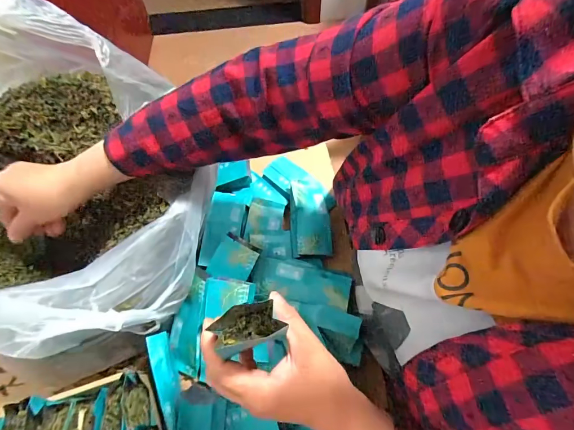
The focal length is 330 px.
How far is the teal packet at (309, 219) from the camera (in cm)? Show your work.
Edges: (308, 183), (313, 257)
Real size ≈ 11.6 cm
Size in the image = √((313 − 308)² + (257 − 183)²) = 74 px
Depth = focal length × real size / size in the image = 330 × 11.6 / 74 = 51.7 cm
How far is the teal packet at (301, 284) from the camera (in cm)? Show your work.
Edges: (252, 275), (351, 290)
Real size ≈ 13.6 cm
Size in the image = √((351 − 252)² + (290 − 275)²) = 100 px
Depth = focal length × real size / size in the image = 330 × 13.6 / 100 = 44.9 cm
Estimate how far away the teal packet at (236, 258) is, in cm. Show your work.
Edges: (239, 237), (219, 279)
Real size ≈ 6.2 cm
Size in the image = √((239 − 219)² + (279 − 237)²) = 47 px
Depth = focal length × real size / size in the image = 330 × 6.2 / 47 = 43.5 cm
